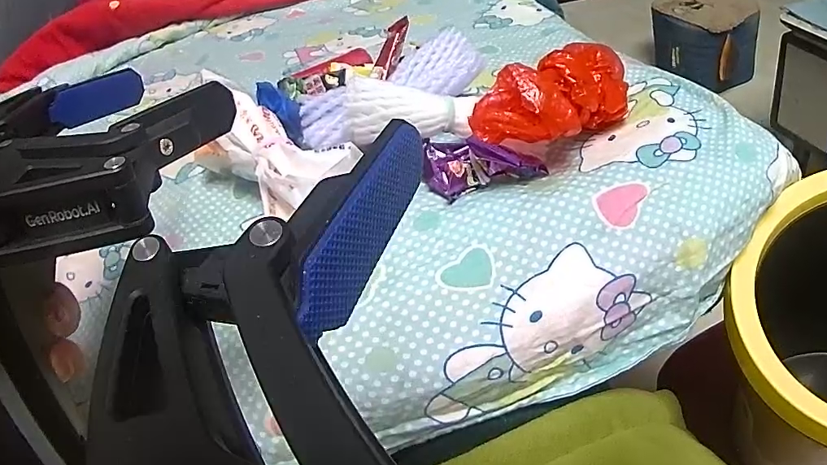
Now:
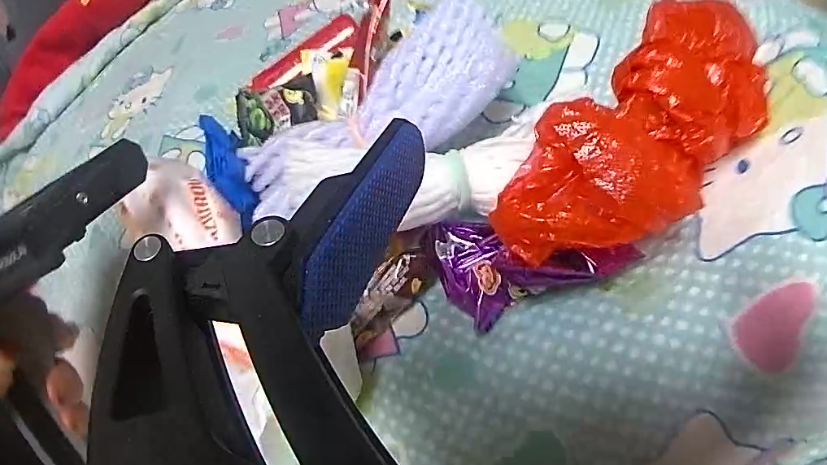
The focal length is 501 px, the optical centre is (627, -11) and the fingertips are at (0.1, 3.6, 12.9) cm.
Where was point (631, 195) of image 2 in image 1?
[543, 111]
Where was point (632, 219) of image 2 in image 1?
[543, 121]
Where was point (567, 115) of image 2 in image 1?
[515, 69]
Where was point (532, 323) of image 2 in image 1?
[478, 198]
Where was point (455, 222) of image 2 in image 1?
[441, 140]
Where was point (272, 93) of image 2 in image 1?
[314, 78]
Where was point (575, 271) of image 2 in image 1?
[509, 159]
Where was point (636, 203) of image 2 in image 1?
[545, 116]
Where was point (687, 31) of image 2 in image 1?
[581, 50]
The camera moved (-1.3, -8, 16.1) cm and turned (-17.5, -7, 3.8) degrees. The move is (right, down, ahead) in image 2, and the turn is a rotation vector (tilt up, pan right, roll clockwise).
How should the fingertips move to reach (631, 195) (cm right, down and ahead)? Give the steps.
Match in image 1: (543, 111)
Lens distortion: small
Without the rotation = (543, 111) rotated by (17.5, 7, -3.8) degrees = (610, -42)
Shift in y = -42 − 195 = -237 px
Pixels from centre = -42 − (-11) = -31 px
Depth = (focal length × move down − pixels from centre × move ahead) / shift = (501 × (-8) − (-31) × 16.1) / (-237) = (-4008 − (-499.1)) / (-237) = -3508.9 / (-237) = 14.8 cm
Right of the camera ≈ 0.1 cm
Down from the camera ≈ 6.5 cm
Offset = (right, down, depth) − fingertips = (0.1, 6.5, 14.8) − (0.1, 3.6, 12.9) = (0.0, 2.9, 1.9) cm
Between the fingers? no
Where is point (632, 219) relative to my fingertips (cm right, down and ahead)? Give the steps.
Match in image 1: (543, 121)
Lens distortion: noticeable, but triangulation still works here
Without the rotation = (543, 121) rotated by (17.5, 7, -3.8) degrees = (611, -33)
Shift in y = -33 − 219 = -252 px
Pixels from centre = -33 − (-11) = -22 px
Depth = (focal length × move down − pixels from centre × move ahead) / shift = (501 × (-8) − (-22) × 16.1) / (-252) = (-4008 − (-354.2)) / (-252) = -3653.8 / (-252) = 14.5 cm
Right of the camera ≈ 0.2 cm
Down from the camera ≈ 7.2 cm
Offset = (right, down, depth) − fingertips = (0.2, 7.2, 14.5) − (0.1, 3.6, 12.9) = (0.1, 3.6, 1.6) cm
Between the fingers? no
